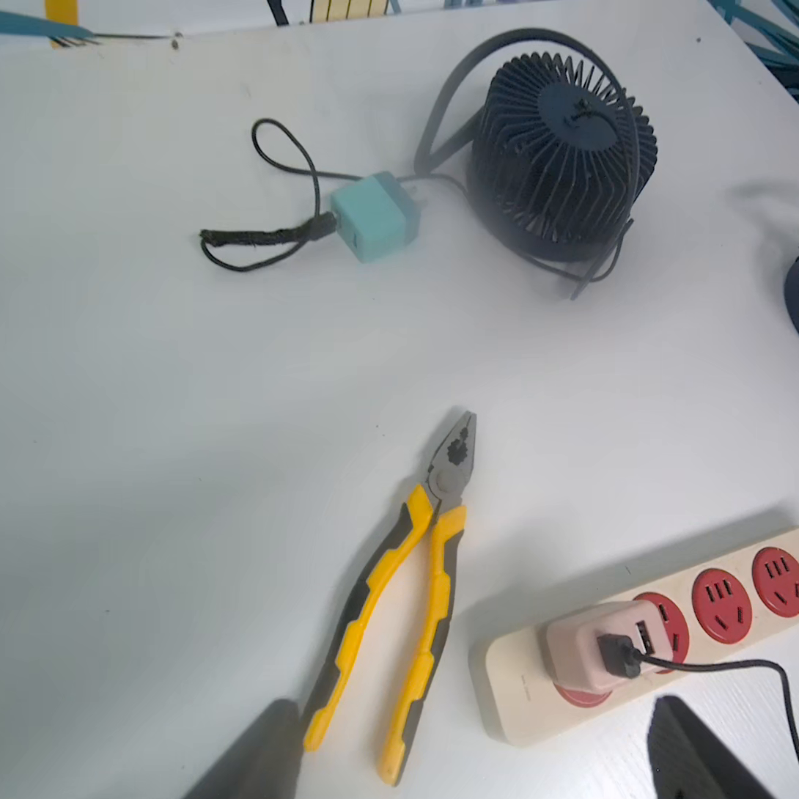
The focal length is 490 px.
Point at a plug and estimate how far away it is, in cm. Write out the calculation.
Position in the image: (594, 643)
Endpoints: (550, 668), (663, 623)
Apparent size = √((663 - 550)² + (668 - 623)²) = 122 px
Actual size ≈ 5.1 cm
Depth = focal length × actual size / apparent size = 490 × 5.1 / 122 = 20.5 cm
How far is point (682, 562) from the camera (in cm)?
30.7
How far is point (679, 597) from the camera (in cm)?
26.7
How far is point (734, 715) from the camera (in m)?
0.280
